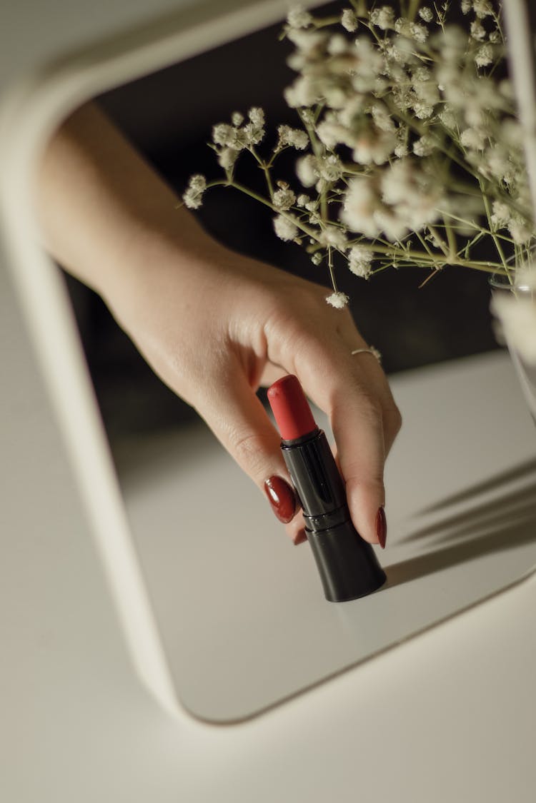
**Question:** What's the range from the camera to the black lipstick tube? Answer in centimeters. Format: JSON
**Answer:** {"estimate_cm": 41.1}

